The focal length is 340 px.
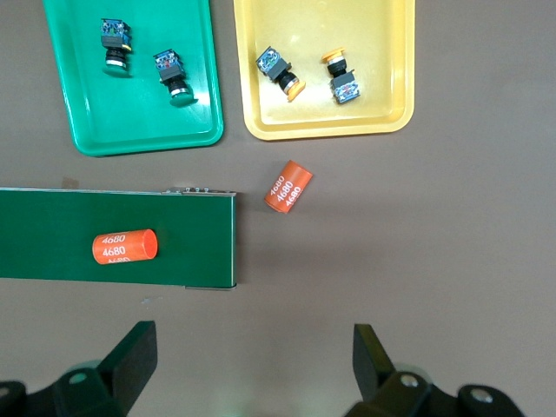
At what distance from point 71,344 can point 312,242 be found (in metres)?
0.511

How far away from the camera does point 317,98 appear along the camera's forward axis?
1.785 feet

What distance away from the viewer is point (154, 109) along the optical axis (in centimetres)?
55.8

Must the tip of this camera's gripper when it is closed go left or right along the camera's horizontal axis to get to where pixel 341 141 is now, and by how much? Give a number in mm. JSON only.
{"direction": "right", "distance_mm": 112}

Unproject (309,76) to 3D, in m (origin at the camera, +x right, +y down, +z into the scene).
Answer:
(0.047, -0.214, 0.537)

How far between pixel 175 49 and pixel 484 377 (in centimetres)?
80.3

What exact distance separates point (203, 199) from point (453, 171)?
16.08 inches

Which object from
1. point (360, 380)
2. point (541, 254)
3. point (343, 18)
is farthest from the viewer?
point (541, 254)

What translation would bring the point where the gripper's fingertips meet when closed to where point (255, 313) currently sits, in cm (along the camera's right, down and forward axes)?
(-3.4, 13.1, 45.7)

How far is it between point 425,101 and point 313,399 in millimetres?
582

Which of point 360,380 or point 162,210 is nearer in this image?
point 360,380

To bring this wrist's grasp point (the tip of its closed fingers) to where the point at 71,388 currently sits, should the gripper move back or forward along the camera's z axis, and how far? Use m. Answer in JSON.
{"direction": "back", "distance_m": 0.063}

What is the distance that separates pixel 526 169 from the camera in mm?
549

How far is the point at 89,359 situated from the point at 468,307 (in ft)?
2.384

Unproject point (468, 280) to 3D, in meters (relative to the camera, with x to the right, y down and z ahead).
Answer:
(0.334, 0.125, 0.591)

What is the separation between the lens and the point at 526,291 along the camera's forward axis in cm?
59.0

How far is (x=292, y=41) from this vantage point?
1.728 feet

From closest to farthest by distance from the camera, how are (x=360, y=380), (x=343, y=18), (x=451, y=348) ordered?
(x=360, y=380), (x=343, y=18), (x=451, y=348)

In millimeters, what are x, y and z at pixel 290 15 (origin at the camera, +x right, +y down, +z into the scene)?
(16, -303, 519)

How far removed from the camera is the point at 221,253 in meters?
0.534

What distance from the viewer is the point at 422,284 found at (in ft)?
1.955

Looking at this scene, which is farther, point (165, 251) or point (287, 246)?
point (287, 246)

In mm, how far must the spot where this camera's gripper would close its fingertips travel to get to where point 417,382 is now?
81

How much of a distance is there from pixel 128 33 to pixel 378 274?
0.574 meters

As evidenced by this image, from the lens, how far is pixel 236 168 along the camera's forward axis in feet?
1.872

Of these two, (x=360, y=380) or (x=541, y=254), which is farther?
(x=541, y=254)

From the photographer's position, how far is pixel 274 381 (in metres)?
0.649
